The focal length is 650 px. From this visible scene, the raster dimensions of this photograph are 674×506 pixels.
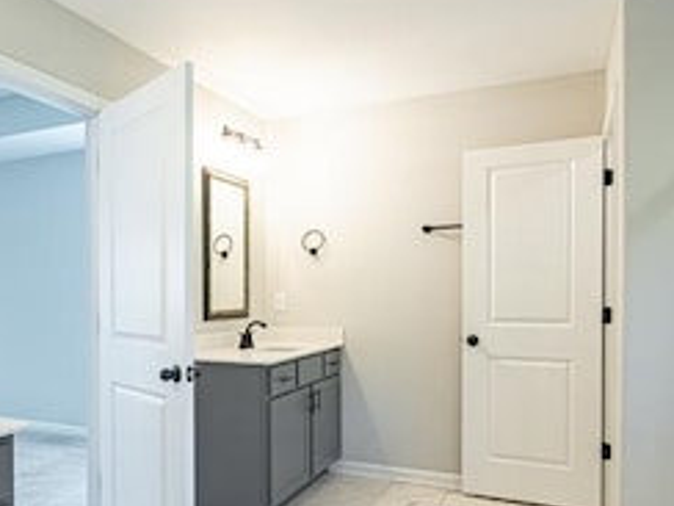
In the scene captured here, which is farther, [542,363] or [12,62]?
[542,363]

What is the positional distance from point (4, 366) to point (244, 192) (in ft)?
9.64

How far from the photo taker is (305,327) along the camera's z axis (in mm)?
4496

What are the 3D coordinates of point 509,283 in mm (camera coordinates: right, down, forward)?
(920, 199, 3996)

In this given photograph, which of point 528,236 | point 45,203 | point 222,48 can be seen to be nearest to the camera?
point 222,48

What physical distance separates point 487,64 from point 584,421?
2028 mm

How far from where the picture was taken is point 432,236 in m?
4.30

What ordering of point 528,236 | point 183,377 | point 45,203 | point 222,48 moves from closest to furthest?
point 183,377 < point 222,48 < point 528,236 < point 45,203

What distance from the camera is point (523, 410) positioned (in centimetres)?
394

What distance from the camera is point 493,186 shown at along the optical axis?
4059 millimetres

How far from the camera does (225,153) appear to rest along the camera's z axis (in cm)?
403

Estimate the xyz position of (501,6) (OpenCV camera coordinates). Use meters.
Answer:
(0.66, -1.05, 3.14)

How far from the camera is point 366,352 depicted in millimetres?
4380

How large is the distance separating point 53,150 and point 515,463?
4080 mm

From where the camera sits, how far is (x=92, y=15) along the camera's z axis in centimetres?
278

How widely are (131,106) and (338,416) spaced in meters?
2.56

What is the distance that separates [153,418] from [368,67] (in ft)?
7.61

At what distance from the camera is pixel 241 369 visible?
3.25 m

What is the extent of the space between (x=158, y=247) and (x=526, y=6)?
6.37 feet

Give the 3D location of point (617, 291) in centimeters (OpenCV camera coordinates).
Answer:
(118, 20, 319)

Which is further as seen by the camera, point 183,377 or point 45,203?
point 45,203

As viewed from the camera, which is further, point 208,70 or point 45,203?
point 45,203

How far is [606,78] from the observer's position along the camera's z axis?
13.3 feet
